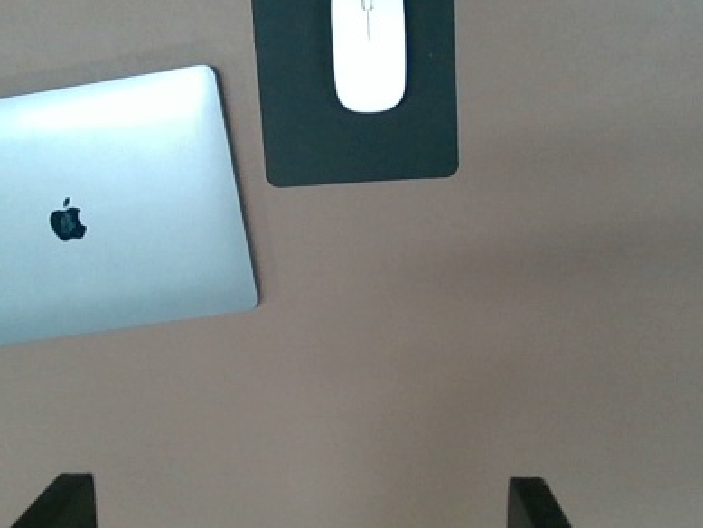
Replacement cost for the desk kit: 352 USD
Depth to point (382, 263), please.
24.4 in

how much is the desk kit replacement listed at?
The desk kit replacement is listed at 352 USD.

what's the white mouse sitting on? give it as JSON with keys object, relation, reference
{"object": "white mouse", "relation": "on", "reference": "dark mouse pad"}

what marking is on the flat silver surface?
a dark Apple logo

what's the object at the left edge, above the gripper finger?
a closed laptop

